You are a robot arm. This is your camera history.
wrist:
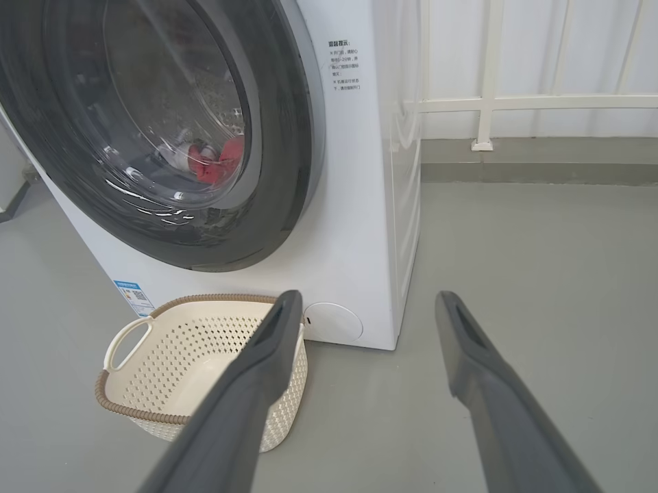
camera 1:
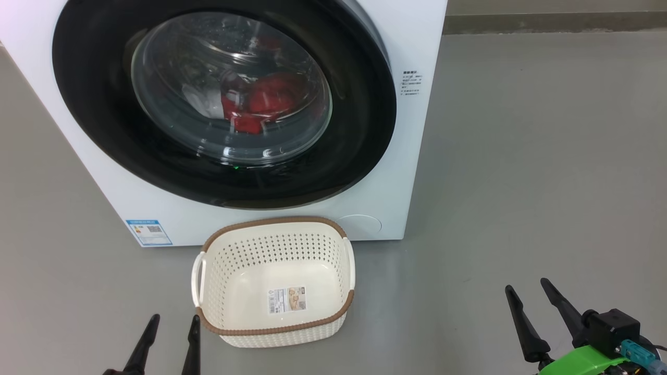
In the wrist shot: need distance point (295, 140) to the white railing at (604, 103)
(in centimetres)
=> Roughly 109.1cm.
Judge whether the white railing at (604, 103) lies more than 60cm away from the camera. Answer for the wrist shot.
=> Yes.
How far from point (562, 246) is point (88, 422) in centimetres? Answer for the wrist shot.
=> Roughly 102.0cm.
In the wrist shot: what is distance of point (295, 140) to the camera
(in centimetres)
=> Roughly 34.1cm.
